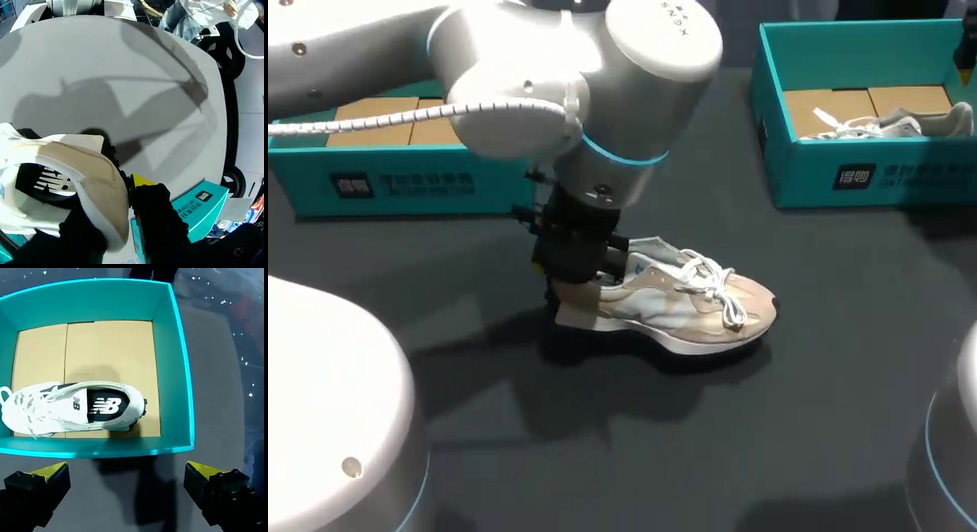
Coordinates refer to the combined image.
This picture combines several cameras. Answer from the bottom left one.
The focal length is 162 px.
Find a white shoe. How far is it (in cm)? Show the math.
Pixel: (71, 407)
Opposite edges: (71, 383), (74, 431)
Size in the image = √((74 − 71)² + (431 − 383)²) = 48 px
Physical size ≈ 7.3 cm
Distance = focal length × physical size ÷ size in the image = 162 × 7.3 ÷ 48 = 24.6 cm
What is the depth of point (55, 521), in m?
0.309
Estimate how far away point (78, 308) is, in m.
0.294
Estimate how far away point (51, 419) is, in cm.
23.7
